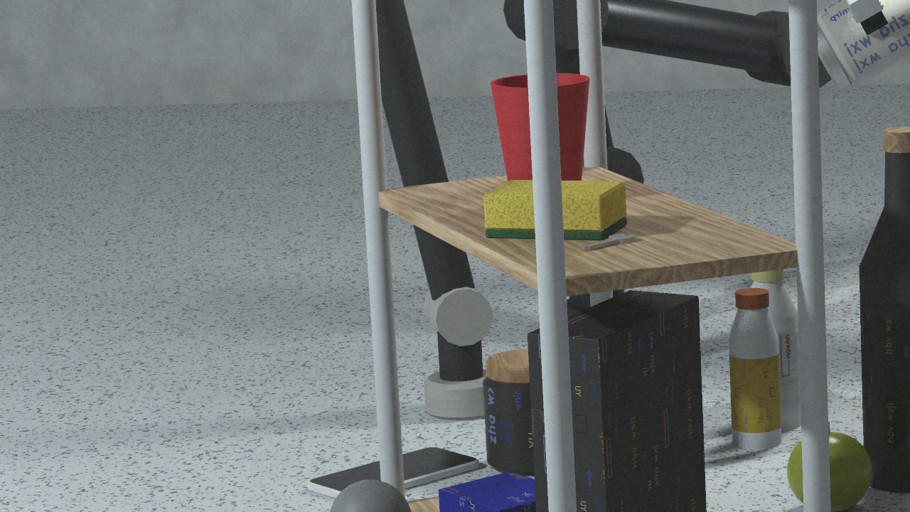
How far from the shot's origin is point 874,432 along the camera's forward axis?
235.2 centimetres

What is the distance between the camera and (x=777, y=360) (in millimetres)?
2497

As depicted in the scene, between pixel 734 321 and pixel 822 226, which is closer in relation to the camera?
pixel 822 226

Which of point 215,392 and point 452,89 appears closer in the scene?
point 215,392

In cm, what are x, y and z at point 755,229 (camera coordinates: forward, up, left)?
(205.6, 2.0, -22.0)

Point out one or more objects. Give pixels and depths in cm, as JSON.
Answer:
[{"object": "key", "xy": [611, 241], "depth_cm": 202.6}, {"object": "bottle", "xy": [754, 372], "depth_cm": 248.7}]

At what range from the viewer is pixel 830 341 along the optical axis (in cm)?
288.1

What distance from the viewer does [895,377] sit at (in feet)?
7.636

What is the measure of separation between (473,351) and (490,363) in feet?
0.649

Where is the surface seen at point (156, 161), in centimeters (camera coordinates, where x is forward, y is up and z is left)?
(423.3, 14.3, 45.1)

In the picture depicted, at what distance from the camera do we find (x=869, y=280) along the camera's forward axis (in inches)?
91.59

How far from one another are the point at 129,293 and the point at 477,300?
30.64 inches

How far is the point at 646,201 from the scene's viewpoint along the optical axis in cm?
218.7

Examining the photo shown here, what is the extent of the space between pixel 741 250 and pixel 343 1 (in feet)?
9.180

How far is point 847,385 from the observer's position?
2.705 m

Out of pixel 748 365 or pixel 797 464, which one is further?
pixel 748 365

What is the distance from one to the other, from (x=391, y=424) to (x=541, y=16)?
558 millimetres

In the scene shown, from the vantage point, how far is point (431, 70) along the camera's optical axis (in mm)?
4721
